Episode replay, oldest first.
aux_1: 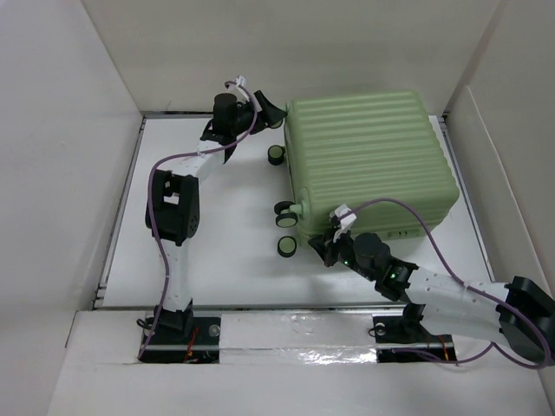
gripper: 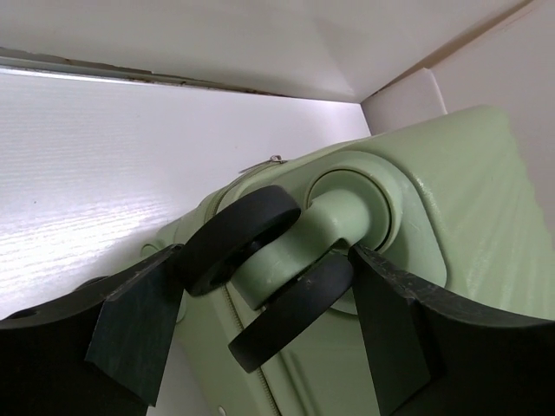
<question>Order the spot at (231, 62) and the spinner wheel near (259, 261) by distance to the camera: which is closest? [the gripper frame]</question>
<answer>spinner wheel near (259, 261)</answer>
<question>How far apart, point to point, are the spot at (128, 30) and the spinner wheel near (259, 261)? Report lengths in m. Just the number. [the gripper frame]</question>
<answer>0.280</answer>
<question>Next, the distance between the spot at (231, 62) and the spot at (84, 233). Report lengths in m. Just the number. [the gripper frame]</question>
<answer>0.256</answer>
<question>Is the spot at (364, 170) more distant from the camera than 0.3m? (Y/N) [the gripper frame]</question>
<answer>N</answer>
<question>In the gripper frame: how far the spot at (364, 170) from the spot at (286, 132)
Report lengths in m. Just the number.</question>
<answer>0.380</answer>
